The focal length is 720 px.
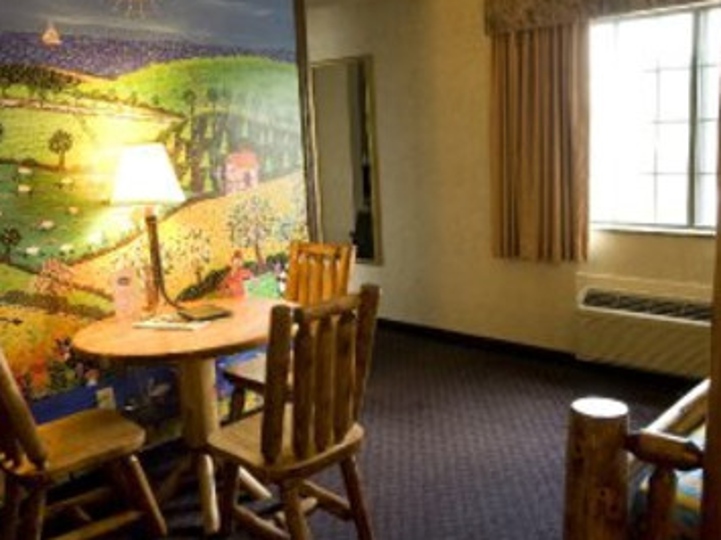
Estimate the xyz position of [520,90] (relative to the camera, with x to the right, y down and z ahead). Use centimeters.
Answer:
(95, -107, 422)

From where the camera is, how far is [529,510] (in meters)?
2.71

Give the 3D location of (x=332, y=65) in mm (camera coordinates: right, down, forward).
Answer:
(-208, -1516, 5309)

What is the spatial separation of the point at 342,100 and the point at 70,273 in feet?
9.47

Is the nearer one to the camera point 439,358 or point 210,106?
point 210,106

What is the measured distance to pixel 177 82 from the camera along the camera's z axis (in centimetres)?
324

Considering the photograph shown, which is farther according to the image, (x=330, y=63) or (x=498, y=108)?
(x=330, y=63)

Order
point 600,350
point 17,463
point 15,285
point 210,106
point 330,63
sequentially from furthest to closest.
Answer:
point 330,63 > point 600,350 > point 210,106 > point 15,285 > point 17,463

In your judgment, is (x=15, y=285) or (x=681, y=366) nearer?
(x=15, y=285)

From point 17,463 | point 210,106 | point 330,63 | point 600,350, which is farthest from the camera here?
point 330,63

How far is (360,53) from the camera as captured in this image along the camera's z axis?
201 inches

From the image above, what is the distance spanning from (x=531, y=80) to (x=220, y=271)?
214 centimetres

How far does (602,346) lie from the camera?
160 inches

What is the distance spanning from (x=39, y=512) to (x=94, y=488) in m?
0.67

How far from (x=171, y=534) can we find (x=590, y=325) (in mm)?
2556

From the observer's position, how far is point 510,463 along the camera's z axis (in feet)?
10.2

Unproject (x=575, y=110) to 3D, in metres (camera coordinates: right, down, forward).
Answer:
(1.22, -0.90, 4.02)

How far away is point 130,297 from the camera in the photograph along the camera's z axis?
10.2ft

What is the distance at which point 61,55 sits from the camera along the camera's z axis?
287 cm

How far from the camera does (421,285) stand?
5.11 m

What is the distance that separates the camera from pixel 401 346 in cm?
495

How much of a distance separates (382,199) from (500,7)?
5.27 feet

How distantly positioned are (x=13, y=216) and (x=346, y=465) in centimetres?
159
